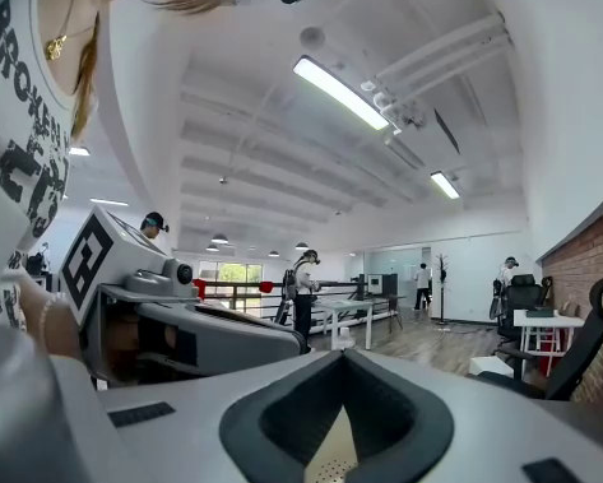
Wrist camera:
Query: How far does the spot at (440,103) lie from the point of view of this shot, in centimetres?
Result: 177.9 cm
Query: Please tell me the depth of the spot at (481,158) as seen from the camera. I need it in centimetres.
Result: 234.0 cm
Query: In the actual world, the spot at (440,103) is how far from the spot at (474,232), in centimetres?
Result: 330.7 cm
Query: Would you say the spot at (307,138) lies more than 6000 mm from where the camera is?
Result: no
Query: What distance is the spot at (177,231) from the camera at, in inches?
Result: 264.5 in
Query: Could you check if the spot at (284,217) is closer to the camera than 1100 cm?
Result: yes
